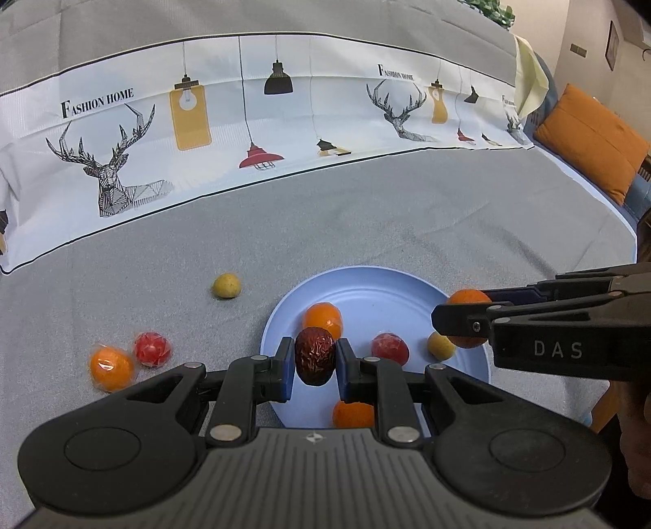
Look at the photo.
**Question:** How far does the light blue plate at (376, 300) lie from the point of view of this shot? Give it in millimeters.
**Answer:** Depth: 303 millimeters.

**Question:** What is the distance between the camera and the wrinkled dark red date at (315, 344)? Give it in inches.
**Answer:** 5.6 inches.

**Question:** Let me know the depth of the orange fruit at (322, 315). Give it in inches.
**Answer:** It's about 10.0 inches away.

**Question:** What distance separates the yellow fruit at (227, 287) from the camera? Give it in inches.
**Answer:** Its depth is about 11.4 inches.

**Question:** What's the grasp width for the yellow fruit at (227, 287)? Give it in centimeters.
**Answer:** I'd put it at 2.9 centimeters.

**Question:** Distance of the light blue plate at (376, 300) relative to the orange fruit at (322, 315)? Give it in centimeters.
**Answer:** Looks like 7.5 centimeters.

